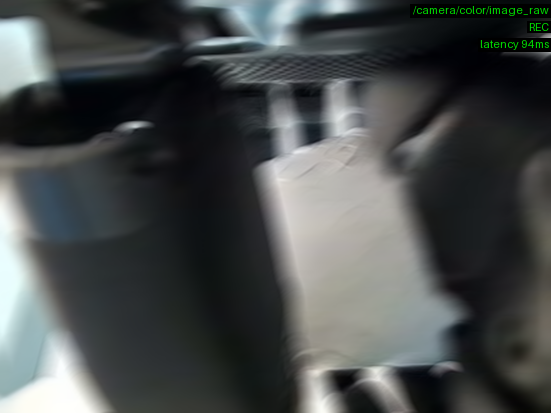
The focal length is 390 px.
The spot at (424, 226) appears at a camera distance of 0.060m.
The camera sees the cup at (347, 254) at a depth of 0.102m.
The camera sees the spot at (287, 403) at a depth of 0.077m.
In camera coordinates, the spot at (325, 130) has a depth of 0.128m.
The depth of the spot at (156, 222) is 0.048m.
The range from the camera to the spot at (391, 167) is 0.068m.
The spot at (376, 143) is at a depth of 0.075m.
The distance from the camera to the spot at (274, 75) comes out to 0.089m.
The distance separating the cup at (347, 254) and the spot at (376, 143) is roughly 0.037m.
